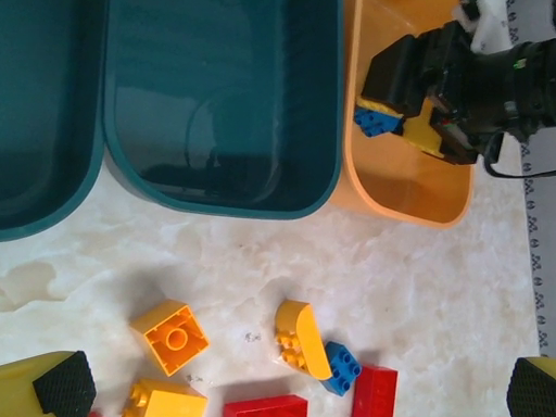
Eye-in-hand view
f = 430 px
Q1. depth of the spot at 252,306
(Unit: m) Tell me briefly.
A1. The depth is 0.338 m.

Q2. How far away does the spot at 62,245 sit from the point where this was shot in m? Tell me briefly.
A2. Estimated at 0.272 m.

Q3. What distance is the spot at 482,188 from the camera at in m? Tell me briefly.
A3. I'd estimate 0.519 m.

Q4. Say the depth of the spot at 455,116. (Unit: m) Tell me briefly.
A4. 0.299 m, roughly.

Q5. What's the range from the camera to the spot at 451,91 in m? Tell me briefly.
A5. Maybe 0.293 m.

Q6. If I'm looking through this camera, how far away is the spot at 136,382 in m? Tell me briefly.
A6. That's 0.287 m.

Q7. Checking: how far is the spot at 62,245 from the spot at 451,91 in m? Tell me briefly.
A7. 0.277 m or so.

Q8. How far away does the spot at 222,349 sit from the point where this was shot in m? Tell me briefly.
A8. I'd estimate 0.322 m.

